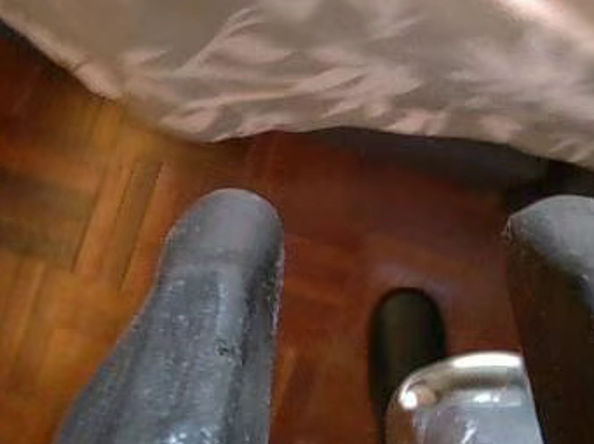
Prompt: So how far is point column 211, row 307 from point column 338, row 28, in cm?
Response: That's roughly 25.2 centimeters.

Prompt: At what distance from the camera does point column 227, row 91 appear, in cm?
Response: Somewhere near 37.8 centimeters.

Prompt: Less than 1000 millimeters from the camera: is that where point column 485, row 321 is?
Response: yep

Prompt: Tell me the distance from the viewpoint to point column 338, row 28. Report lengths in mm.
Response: Point column 338, row 28 sits about 302 millimeters away.

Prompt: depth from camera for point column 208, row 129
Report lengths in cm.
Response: The camera is 41.7 centimeters from point column 208, row 129.

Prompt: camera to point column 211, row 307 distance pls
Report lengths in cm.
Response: 6.9 centimeters.

